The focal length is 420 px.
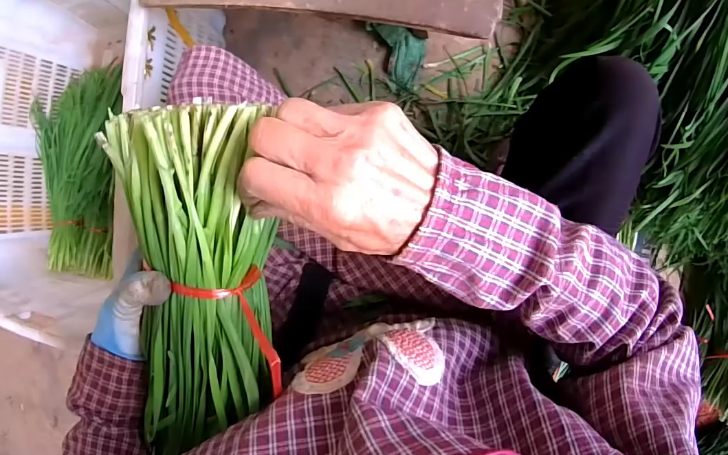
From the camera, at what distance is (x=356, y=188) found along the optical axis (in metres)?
0.198

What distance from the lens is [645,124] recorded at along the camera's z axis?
0.323 meters

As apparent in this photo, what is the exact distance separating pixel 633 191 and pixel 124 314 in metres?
0.461

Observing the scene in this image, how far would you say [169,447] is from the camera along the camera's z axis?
0.280 metres

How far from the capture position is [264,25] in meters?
0.760

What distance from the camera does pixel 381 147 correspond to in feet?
0.661

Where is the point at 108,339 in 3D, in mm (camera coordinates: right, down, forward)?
(-200, 96, 286)

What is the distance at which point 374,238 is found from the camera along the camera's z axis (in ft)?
0.703

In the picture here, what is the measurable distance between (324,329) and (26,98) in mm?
781

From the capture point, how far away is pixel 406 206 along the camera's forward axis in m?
0.212

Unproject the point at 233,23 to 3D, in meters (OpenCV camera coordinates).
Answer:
(-0.253, -0.421, 0.764)

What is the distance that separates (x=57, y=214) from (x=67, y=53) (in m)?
0.385

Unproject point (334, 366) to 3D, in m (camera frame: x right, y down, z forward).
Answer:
(-0.017, 0.093, 0.273)

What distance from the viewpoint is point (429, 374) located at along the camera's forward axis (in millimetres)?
267

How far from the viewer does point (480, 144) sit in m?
0.720

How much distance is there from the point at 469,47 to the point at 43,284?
0.941m
